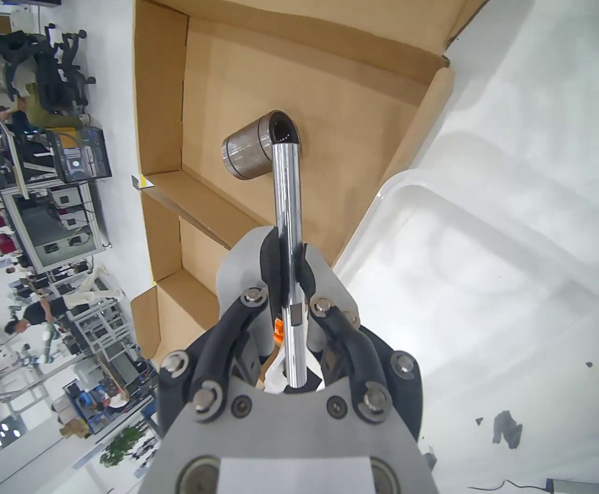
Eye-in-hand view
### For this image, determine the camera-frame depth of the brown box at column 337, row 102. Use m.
0.200 m

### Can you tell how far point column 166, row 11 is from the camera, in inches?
9.0 in

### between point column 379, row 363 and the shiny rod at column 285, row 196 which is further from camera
The shiny rod at column 285, row 196

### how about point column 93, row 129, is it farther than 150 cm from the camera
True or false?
True

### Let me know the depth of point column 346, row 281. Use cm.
26.3 cm

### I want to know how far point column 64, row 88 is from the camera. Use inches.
70.3 in

